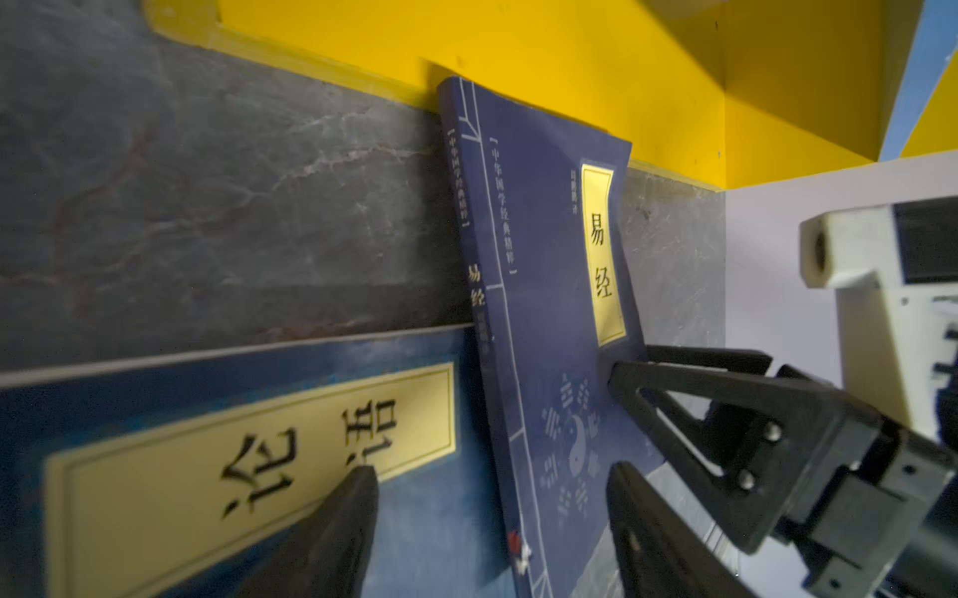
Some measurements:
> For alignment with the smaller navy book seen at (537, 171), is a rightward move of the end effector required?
Yes
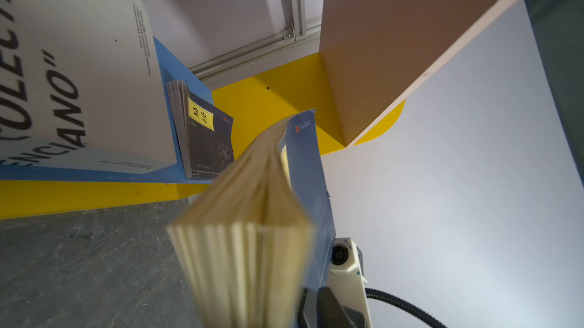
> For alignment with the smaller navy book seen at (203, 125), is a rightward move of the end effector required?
No
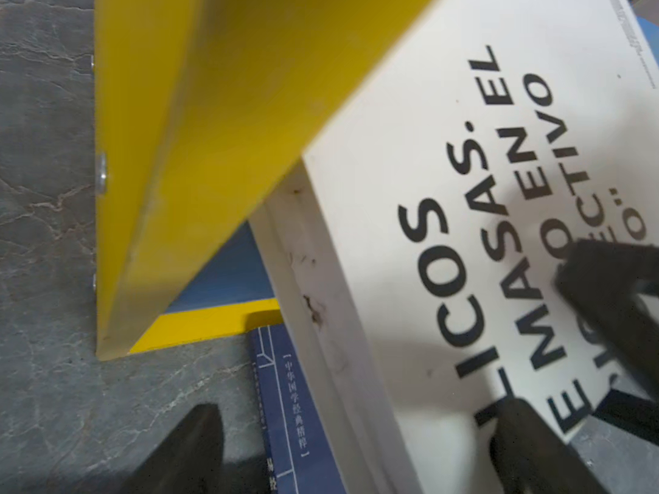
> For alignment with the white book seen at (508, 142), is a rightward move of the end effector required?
Yes
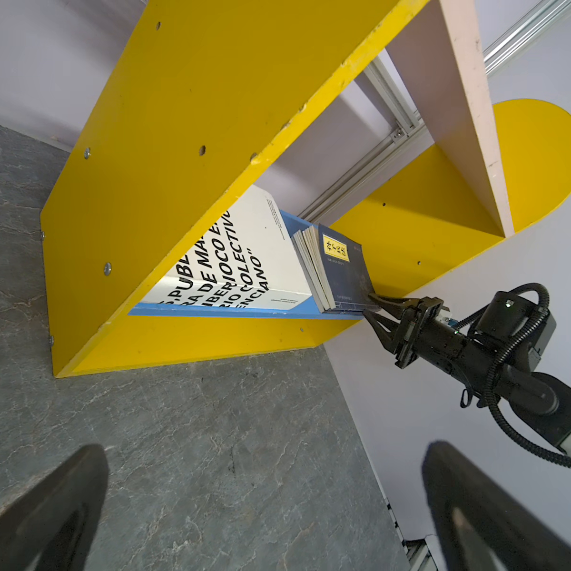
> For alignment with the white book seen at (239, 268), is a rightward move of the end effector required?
No
